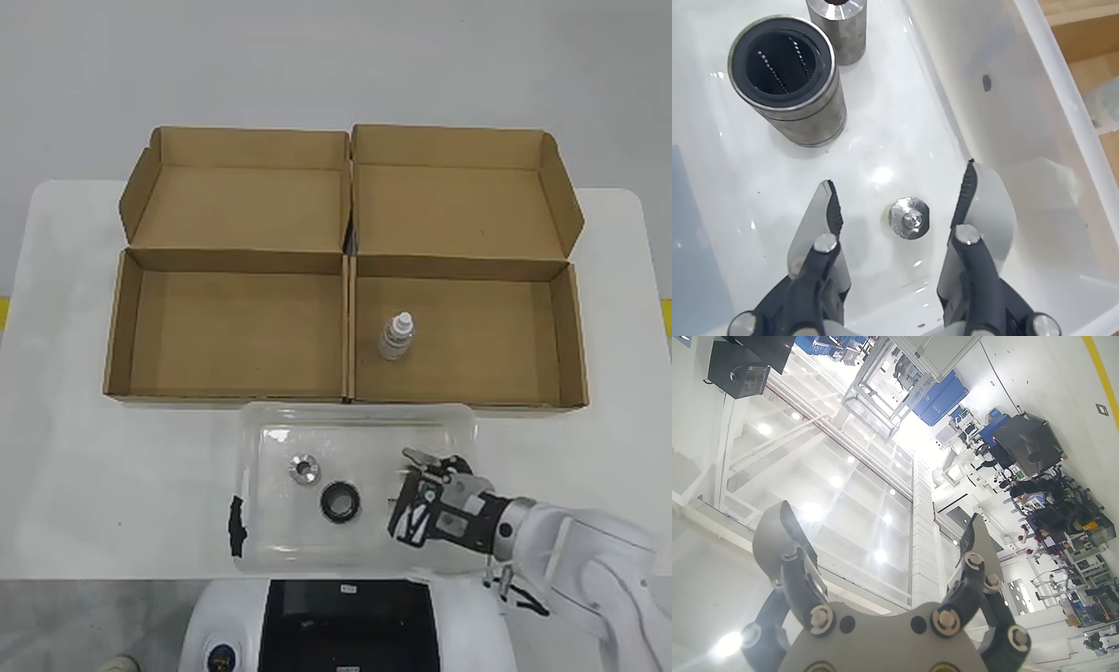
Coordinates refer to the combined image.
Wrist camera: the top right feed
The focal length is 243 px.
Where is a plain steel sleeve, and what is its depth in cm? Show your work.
Pixel: (838, 15)
Endpoints: (809, 16), (866, 16)
Size in pixels = 866 - 809 = 57 px
Real size ≈ 3.5 cm
Depth = focal length · real size / size in pixels = 243 · 3.5 / 57 = 14.9 cm
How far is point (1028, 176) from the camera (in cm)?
14.5
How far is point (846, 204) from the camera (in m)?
0.184
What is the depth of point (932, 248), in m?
0.188
